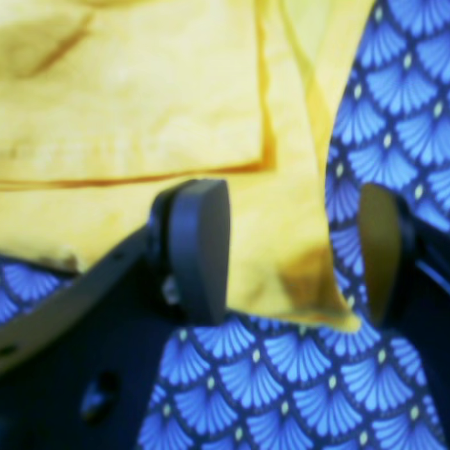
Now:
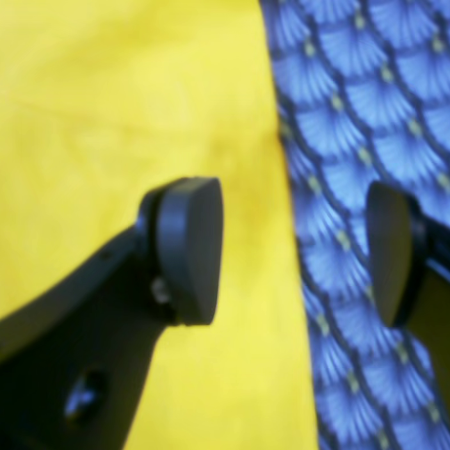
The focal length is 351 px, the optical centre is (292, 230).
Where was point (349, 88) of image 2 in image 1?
out of view
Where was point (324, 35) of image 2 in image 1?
out of view
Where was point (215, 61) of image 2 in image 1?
out of view
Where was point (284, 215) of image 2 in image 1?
[301, 73]
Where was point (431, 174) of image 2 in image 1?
[444, 18]
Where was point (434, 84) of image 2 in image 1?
out of view
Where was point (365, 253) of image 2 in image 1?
[380, 101]
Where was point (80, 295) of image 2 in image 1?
on the gripper
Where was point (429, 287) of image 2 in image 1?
on the gripper
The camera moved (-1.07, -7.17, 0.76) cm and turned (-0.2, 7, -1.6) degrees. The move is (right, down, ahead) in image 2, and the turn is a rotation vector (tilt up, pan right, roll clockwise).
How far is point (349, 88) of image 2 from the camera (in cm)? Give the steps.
Same point in image 1: out of view, so can't triangulate
Estimated depth ≈ 16.6 cm
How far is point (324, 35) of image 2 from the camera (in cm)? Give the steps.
Same point in image 1: out of view, so can't triangulate
Estimated depth ≈ 16.8 cm
